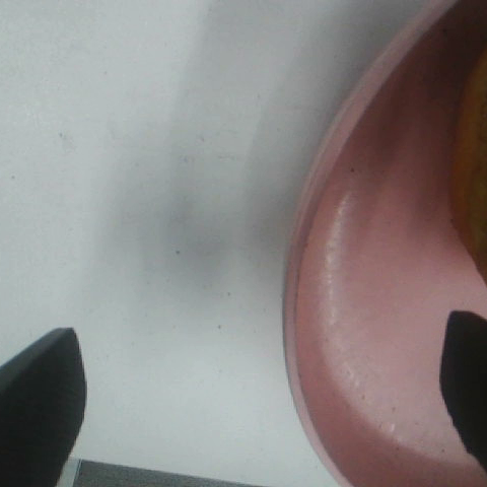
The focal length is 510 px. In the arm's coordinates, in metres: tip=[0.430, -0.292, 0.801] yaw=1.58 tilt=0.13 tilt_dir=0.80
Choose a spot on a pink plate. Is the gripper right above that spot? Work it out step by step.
Pink plate: at (379, 269)
Where the gripper would land: (239, 271)
Error right in the image ≈ 0.044 m
Error up in the image ≈ -0.001 m
Image right, in the arm's axes = (cos(yaw), sin(yaw)) = (cos(1.58), sin(1.58)) = (-0.009, 1.000)
Image up, in the arm's axes = (-sin(yaw), cos(yaw)) = (-1.000, -0.009)
Move = error right * image right + error up * image up = 0.044 * (-0.009, 1.000) + (-0.001) * (-1.000, -0.009) = (0.001, 0.044) m
Target = tip + move = (0.430, -0.292) + (0.001, 0.044) = (0.431, -0.248) m
Length of the move = sqrt(0.001^2 + 0.044^2) = 0.044 m
Lined up (within 0.02 m)? 0.044 >= 0.02, so no
